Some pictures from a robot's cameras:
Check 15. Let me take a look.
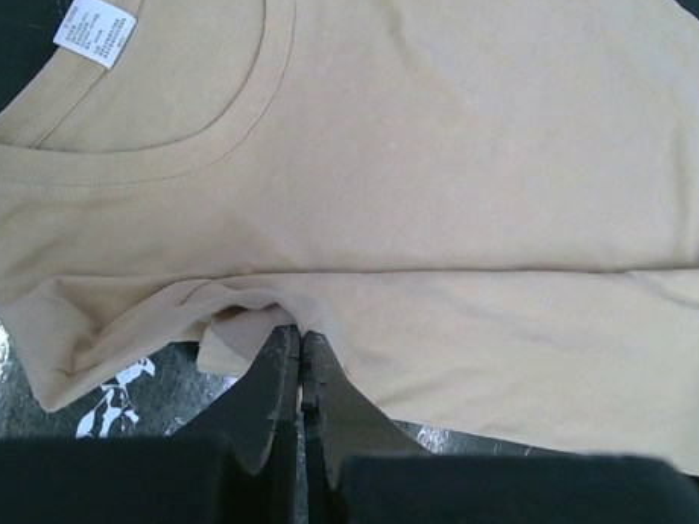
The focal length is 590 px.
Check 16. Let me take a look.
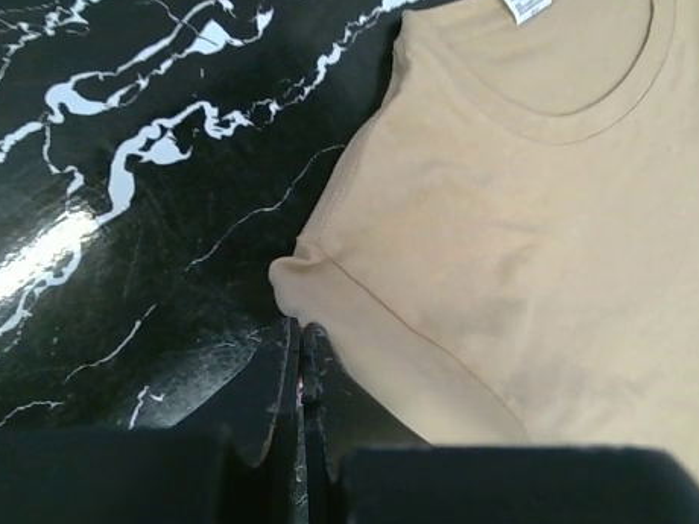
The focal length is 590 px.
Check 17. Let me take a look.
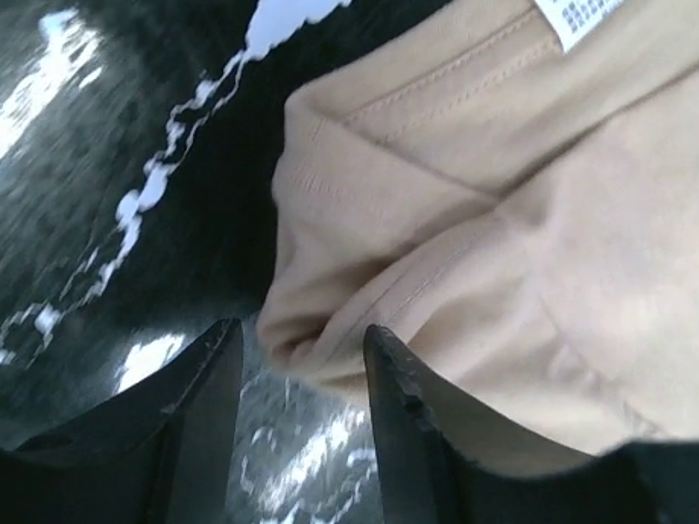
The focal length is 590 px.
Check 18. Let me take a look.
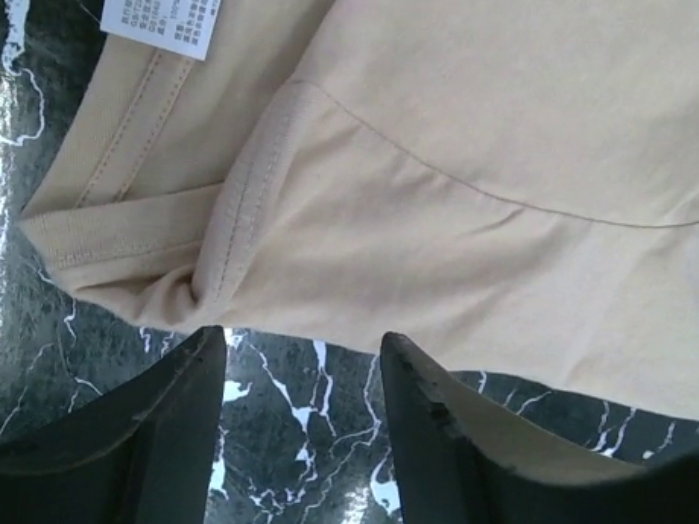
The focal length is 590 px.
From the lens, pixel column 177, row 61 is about 173 mm away.
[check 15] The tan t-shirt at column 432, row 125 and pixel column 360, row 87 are 50 mm apart.
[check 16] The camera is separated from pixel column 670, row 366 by 382 mm.
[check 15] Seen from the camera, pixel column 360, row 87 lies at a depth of 346 mm.
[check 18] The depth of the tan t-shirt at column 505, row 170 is 232 mm.
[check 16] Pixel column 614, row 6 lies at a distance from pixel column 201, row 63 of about 262 mm.
